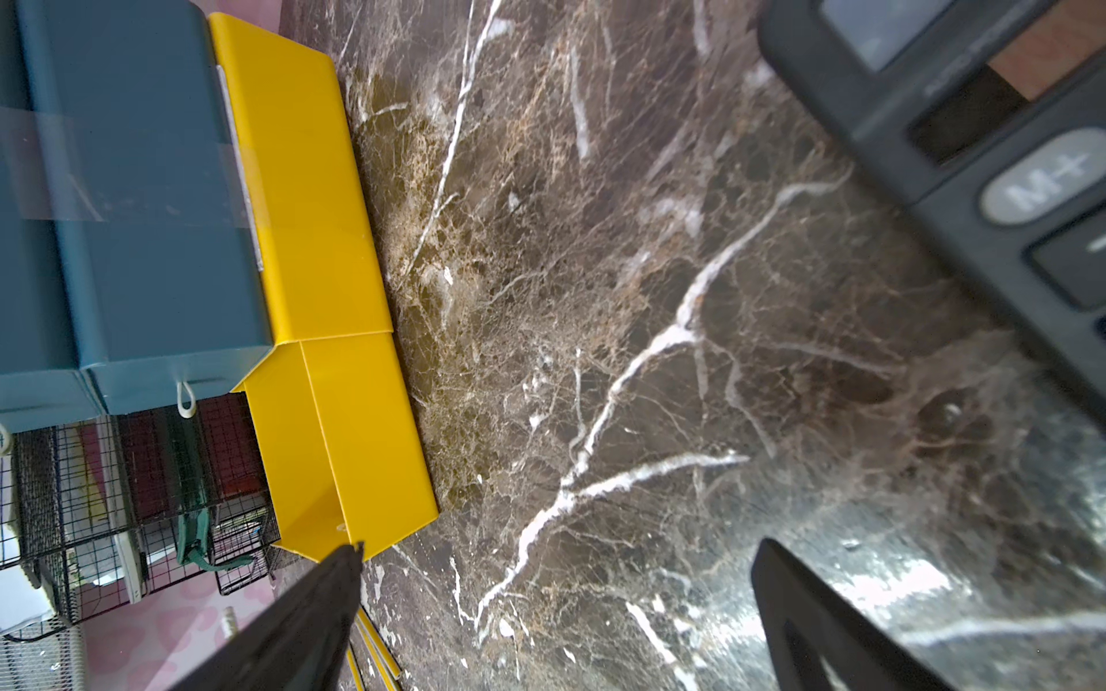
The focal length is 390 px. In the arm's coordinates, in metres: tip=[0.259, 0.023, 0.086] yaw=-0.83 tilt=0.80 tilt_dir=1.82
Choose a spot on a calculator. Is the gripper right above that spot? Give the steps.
Calculator: at (958, 92)
Spot straight below the gripper: (684, 467)
Gap right in the picture ≈ 0.063 m
Gap up in the picture ≈ 0.101 m
Picture right, in the arm's axes = (cos(yaw), sin(yaw)) = (cos(-0.83), sin(-0.83)) = (0.675, -0.738)
Picture up, in the arm's axes = (-sin(yaw), cos(yaw)) = (0.738, 0.675)
Move = gap right × picture right + gap up × picture up = 0.063 × (0.675, -0.738) + 0.101 × (0.738, 0.675) = (0.117, 0.022) m
New position = tip + move = (0.259, 0.023) + (0.117, 0.022) = (0.376, 0.045) m
Distance to move = √(0.117² + 0.022²) = 0.119 m
Lined up (within 0.02 m)? 0.119 ≥ 0.02, so no
